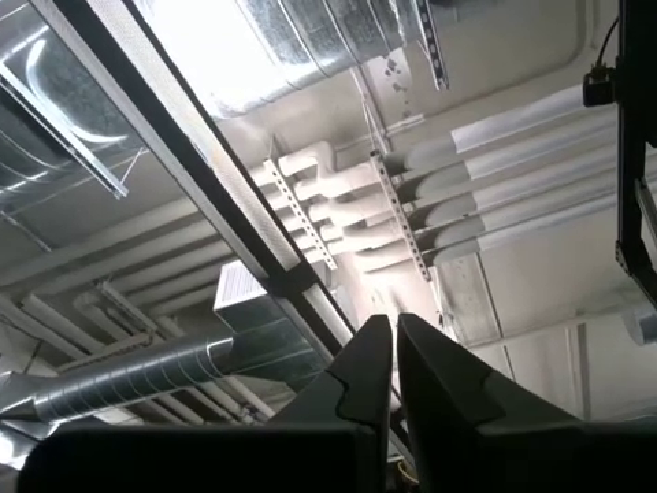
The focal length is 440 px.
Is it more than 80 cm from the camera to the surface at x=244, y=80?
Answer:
Yes.
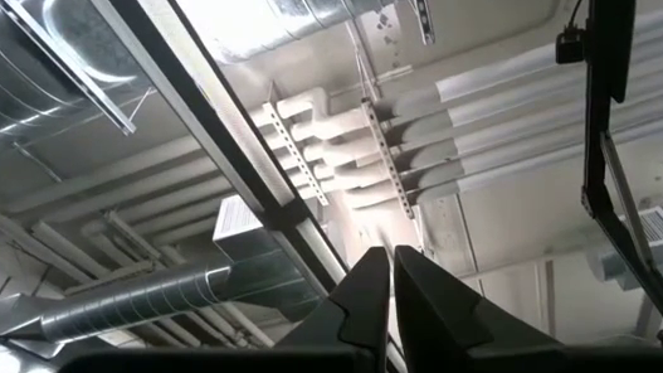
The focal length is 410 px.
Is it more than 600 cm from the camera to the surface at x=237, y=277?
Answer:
No.
